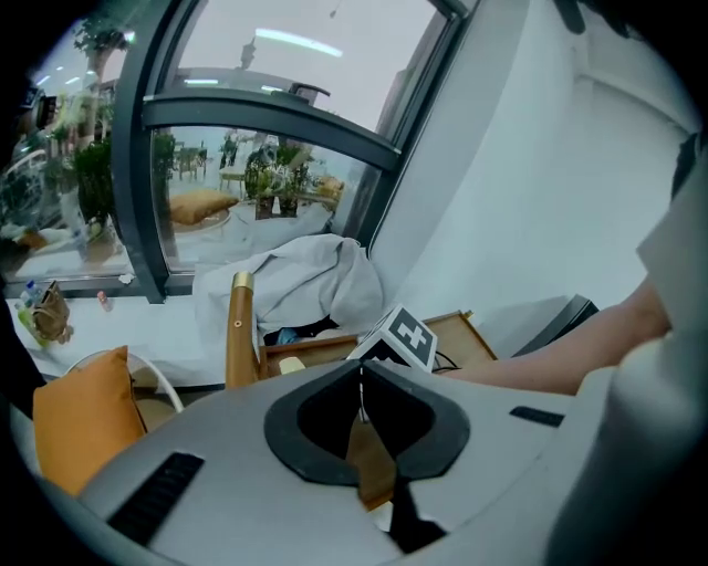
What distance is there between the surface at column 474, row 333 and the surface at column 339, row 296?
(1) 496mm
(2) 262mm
(1) 496mm
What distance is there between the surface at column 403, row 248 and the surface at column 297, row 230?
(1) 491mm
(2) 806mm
(1) 491mm
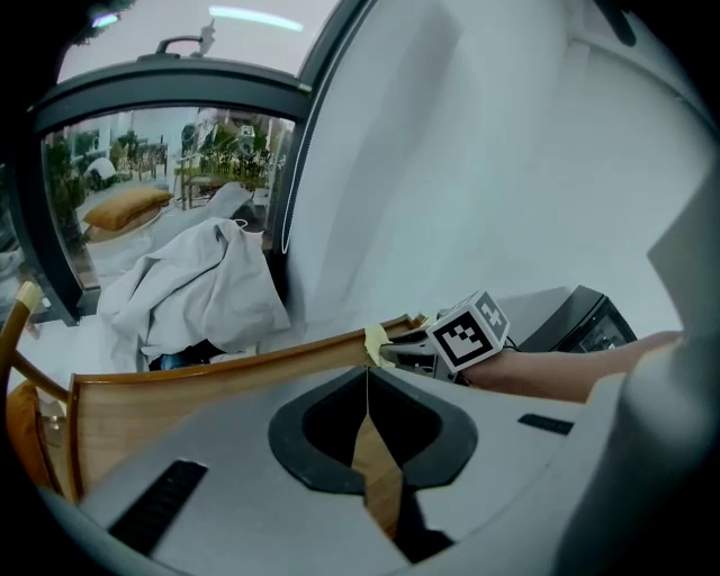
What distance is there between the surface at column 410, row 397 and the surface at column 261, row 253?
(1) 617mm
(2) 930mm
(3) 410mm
(3) 410mm
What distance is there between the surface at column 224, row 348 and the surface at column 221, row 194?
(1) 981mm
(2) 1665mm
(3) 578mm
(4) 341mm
(3) 578mm
